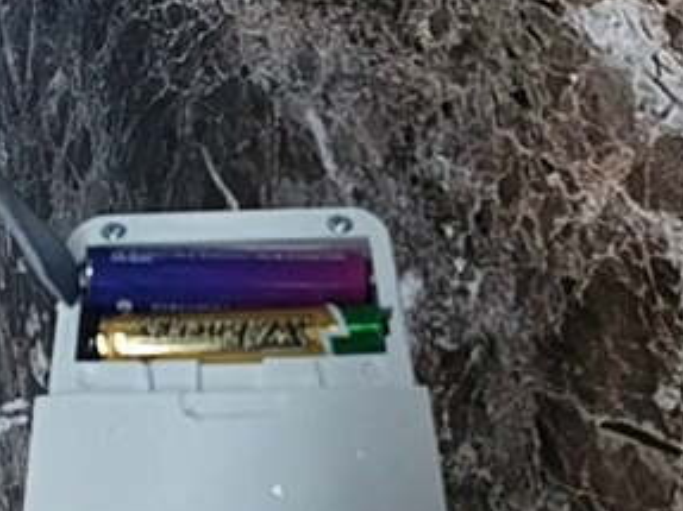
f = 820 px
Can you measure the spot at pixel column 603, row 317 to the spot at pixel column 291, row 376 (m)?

Looks like 0.073 metres.

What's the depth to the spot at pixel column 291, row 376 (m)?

The depth is 0.110 metres.

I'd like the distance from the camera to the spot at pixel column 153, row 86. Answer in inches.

Estimated at 8.9 inches.

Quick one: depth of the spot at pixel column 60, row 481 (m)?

About 0.096 metres.

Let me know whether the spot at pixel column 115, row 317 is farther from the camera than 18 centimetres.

No

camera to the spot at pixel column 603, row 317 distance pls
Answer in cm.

15.4 centimetres.

